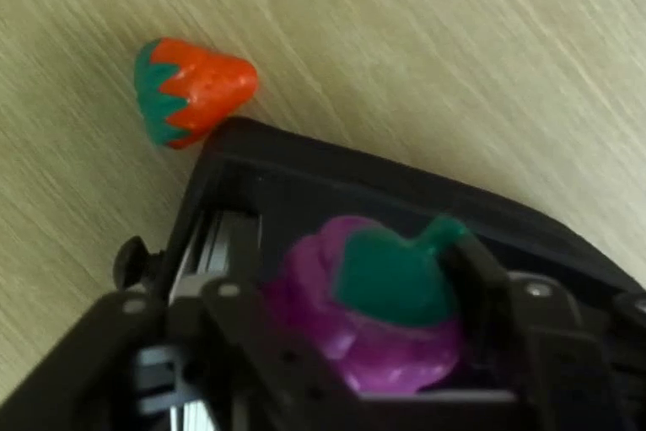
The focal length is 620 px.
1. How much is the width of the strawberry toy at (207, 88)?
41 millimeters
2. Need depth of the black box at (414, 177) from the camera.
261 millimeters
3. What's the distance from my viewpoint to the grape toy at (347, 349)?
132 millimeters
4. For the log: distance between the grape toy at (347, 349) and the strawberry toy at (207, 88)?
132 millimeters
